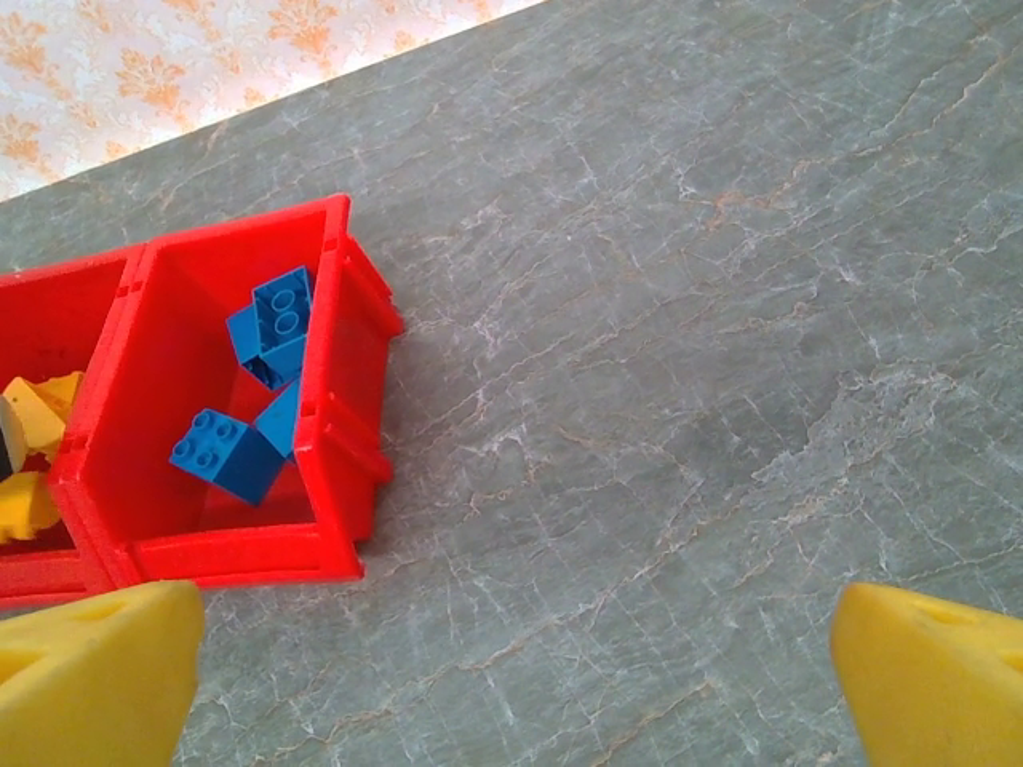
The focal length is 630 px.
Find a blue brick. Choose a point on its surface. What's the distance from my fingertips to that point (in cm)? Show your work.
Where the fingertips would meet: at (520, 613), depth ≈ 9.3 cm
Blue brick: at (221, 448), depth ≈ 30.2 cm
Forward = object depth - fingertip depth = 30.2 - 9.3 = 20.9 cm
Right of the fingertips ≈ -14.4 cm
Down from the fingertips ≈ -0.1 cm
Total distance = √(forward² + right² + down²) = √(20.9² + (-14.4)² + (-0.1)²) = 25.4 cm
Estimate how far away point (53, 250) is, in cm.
50.2
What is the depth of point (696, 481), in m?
0.278
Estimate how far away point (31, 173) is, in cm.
56.3
